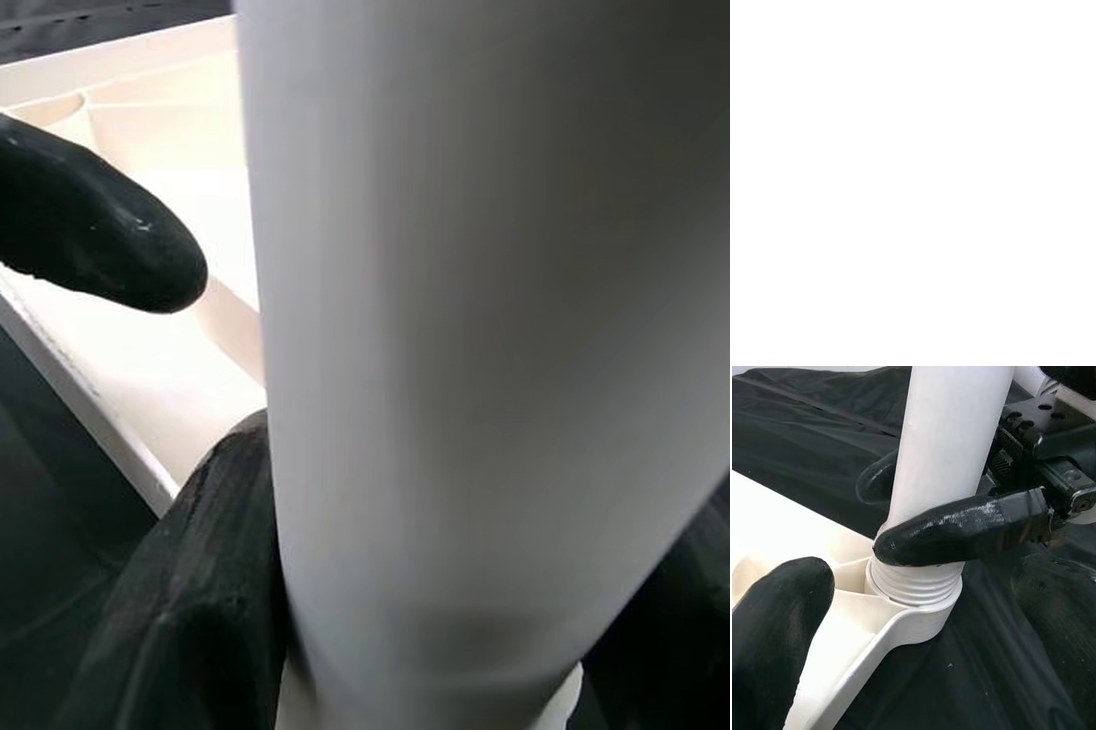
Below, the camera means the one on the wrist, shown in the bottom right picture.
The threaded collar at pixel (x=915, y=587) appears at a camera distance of 164 mm.
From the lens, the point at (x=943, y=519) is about 124 mm away.
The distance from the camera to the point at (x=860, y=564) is 179 mm.
